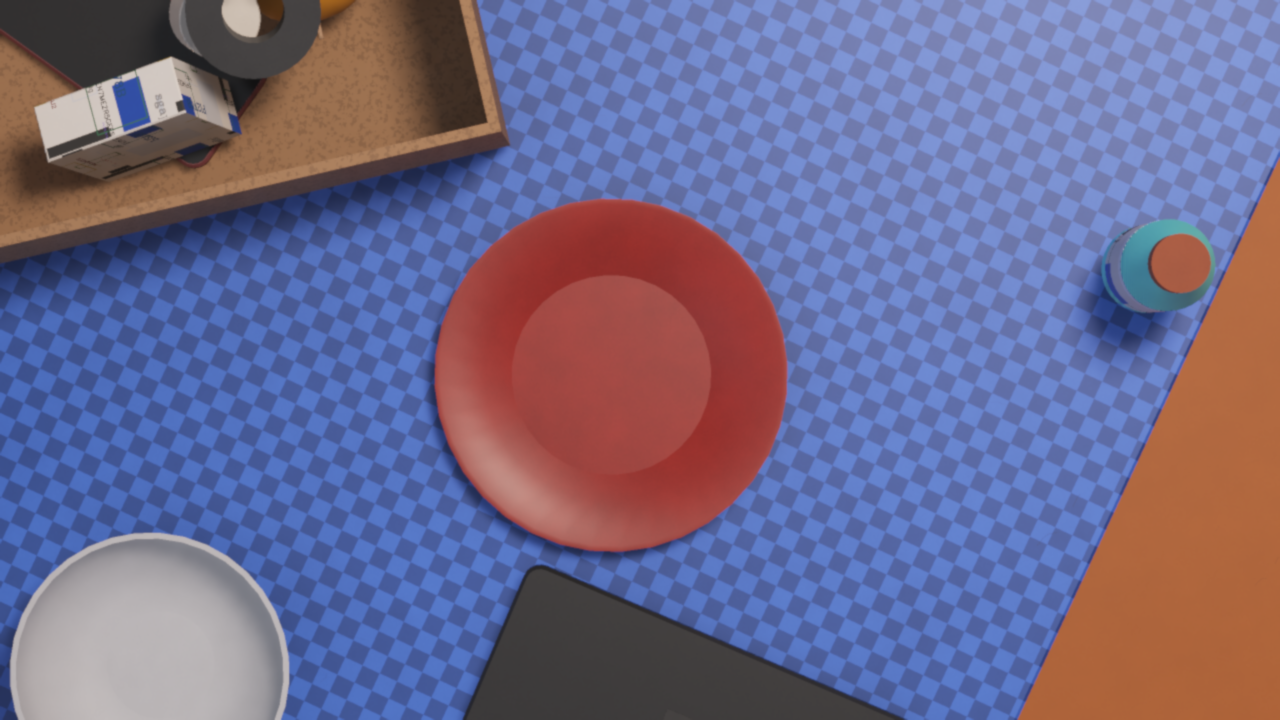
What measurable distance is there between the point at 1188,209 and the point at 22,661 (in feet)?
2.199

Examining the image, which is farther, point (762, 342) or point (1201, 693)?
point (1201, 693)

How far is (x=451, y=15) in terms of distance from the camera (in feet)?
5.974

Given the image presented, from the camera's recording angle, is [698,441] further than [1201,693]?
No

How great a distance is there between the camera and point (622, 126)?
182.4cm

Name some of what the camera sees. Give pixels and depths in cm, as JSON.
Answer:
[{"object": "plate", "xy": [611, 375], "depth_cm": 182.0}]

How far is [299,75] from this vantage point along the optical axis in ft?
5.975

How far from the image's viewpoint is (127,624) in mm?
1821

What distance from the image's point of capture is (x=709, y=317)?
1.817m

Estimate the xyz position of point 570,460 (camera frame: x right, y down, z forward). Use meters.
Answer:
(-0.038, 0.054, 1.821)

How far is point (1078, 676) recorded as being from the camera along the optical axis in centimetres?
256.3

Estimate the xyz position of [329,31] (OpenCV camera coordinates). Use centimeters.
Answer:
(-16.8, -17.7, 182.1)

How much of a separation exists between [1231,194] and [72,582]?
0.657m

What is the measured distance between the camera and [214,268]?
1824mm

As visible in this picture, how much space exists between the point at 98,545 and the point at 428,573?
0.584 ft

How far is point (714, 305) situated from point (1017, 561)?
21.5 centimetres

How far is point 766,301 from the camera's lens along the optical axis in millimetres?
1808
